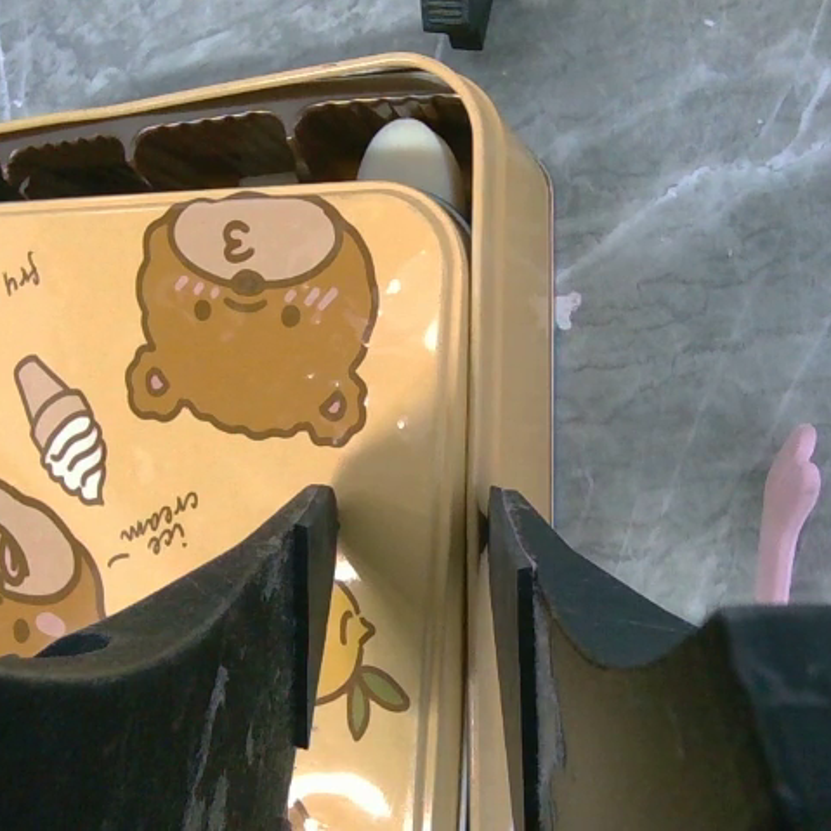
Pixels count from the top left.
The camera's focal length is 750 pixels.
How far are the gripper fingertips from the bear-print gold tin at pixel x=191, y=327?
0.062 m
